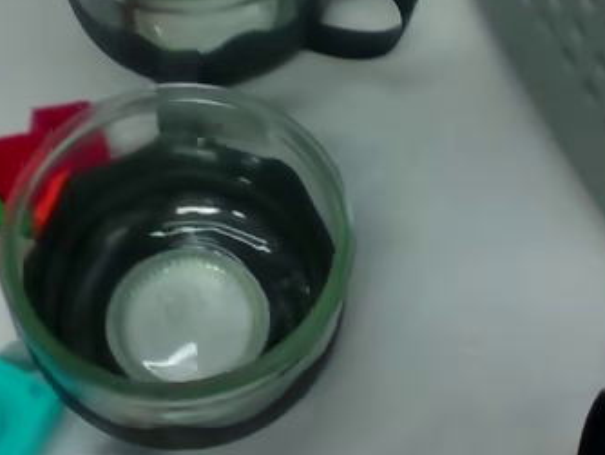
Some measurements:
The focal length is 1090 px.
Input: How far from the camera would you say pixel (310, 194) is in inches? Tell me briefly.
Output: Approximately 9.9 inches.
Input: How far is pixel (303, 26) from me, looking through this camera in inches? Tell me briefly.
Output: Around 11.5 inches.
Input: Camera-to-pixel (558, 454) range in inches? Tell me briefly.
Output: Looks like 10.0 inches.
